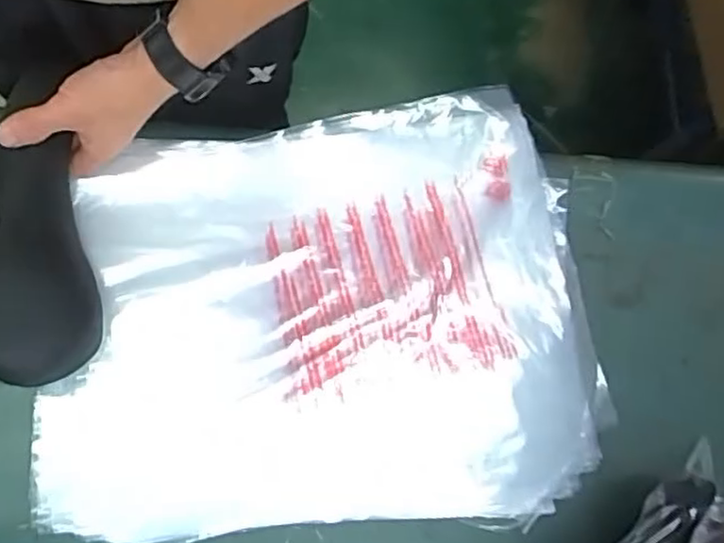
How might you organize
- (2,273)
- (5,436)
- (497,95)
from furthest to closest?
(497,95) > (5,436) > (2,273)

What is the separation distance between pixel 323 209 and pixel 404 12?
1.104 metres

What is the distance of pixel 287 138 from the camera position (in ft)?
1.804

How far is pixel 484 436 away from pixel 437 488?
56mm

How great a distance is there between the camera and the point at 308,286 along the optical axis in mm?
534

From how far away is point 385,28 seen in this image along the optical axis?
152.9 centimetres

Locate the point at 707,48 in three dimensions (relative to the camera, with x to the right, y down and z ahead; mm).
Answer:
(456, -299, 981)

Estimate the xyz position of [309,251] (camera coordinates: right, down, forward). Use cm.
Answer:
(-4.7, -1.6, 54.2)

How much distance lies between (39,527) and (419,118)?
45.1cm

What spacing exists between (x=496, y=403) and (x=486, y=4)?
3.730 ft

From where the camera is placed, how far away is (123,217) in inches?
20.95

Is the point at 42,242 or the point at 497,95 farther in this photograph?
the point at 497,95

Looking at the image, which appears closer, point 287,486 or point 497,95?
point 287,486

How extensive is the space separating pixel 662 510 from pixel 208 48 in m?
0.434

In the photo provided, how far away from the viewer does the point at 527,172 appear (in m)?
0.583

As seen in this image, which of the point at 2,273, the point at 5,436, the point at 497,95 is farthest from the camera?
the point at 497,95

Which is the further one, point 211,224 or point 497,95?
point 497,95

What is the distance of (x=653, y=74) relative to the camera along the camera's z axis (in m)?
1.375

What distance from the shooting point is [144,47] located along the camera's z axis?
0.434 m

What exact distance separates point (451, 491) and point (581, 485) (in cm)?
11.0

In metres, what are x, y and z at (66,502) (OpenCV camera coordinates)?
(-0.227, 0.178, 0.466)

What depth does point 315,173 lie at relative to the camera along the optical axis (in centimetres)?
55.2

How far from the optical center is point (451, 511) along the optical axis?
1.710 feet
